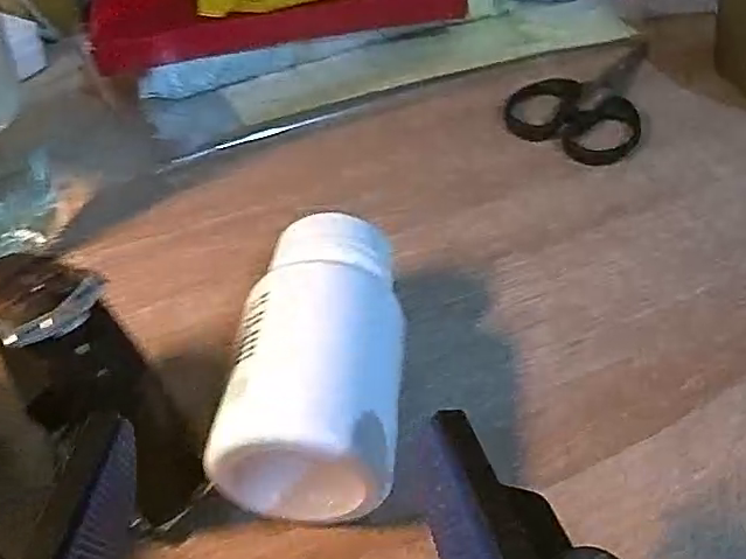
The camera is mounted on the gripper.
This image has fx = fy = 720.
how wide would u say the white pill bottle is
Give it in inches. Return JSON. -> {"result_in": 1.6}
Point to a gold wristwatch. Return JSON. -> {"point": null}
